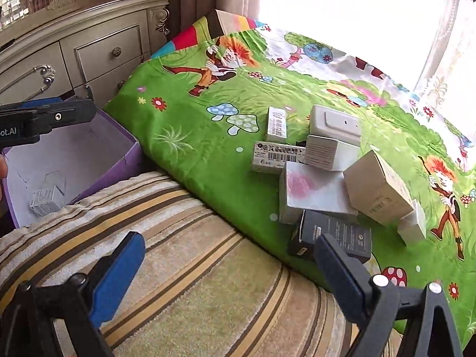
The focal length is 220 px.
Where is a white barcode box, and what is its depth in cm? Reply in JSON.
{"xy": [269, 156], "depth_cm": 27.3}
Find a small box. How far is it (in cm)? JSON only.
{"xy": [378, 192], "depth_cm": 19.0}
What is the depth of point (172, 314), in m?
0.12
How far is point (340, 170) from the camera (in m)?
0.25
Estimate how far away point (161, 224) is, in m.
0.20
